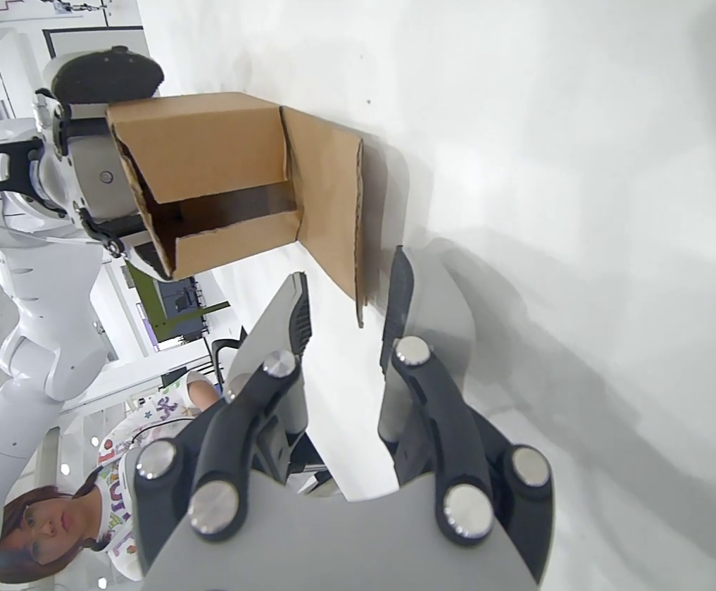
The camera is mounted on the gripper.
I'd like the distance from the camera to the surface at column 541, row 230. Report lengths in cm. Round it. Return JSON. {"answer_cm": 8}
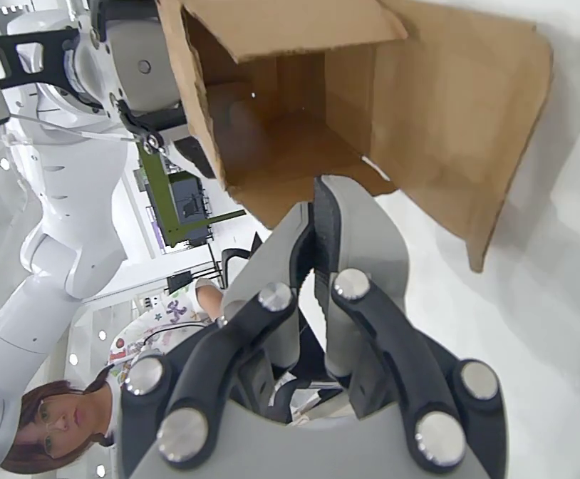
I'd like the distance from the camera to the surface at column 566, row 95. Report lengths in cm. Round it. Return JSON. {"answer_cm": 8}
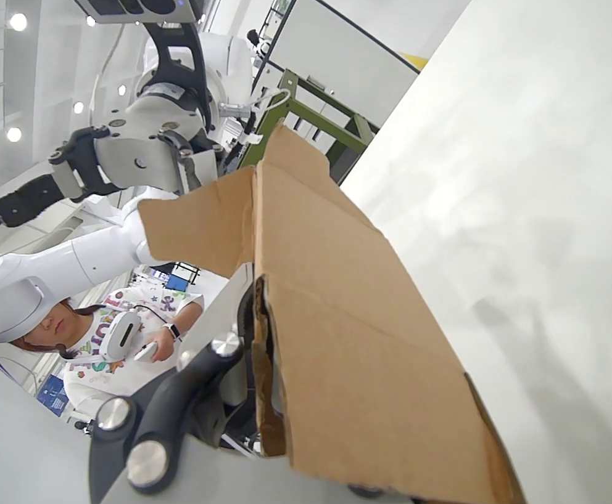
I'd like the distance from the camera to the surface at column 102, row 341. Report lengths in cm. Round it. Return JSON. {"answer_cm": 80}
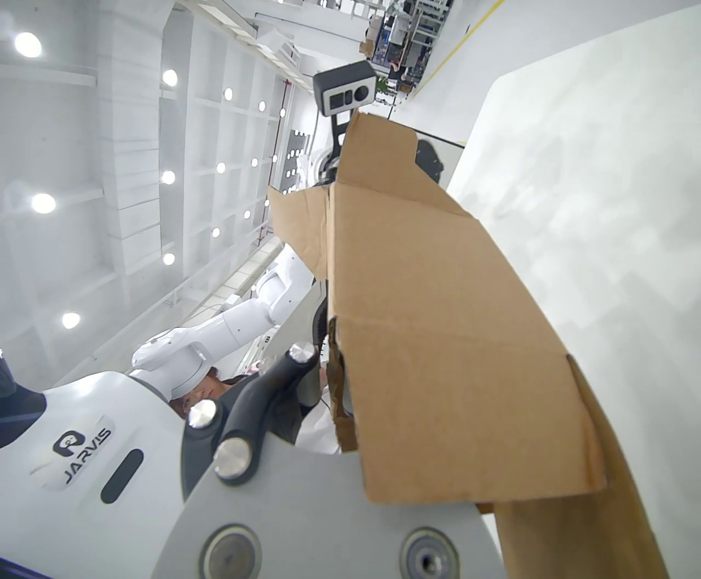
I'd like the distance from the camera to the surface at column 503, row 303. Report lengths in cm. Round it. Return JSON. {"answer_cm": 7}
